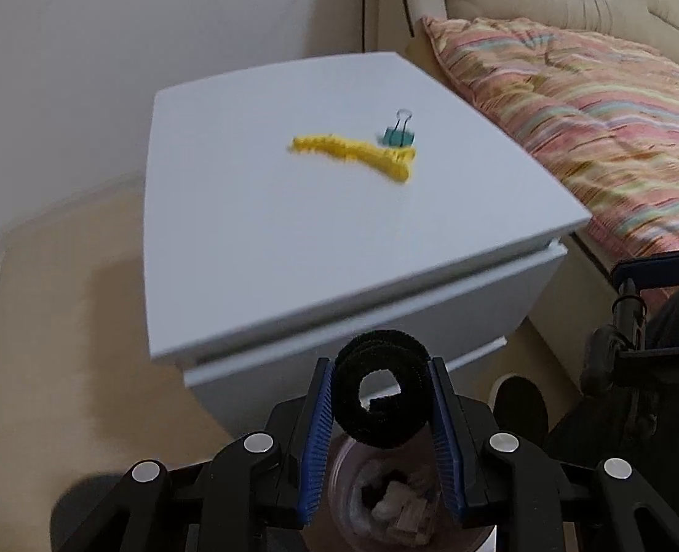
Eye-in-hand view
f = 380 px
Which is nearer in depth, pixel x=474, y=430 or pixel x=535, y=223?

Pixel x=474, y=430

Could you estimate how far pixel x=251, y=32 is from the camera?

84.1 centimetres

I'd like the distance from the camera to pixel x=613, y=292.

43.4 centimetres

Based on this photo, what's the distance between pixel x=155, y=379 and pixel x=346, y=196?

63.3 centimetres

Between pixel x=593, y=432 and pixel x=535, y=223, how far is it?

26.1 centimetres

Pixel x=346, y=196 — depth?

27.5 centimetres

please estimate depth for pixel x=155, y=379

69.6 centimetres

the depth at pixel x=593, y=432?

32.5 centimetres

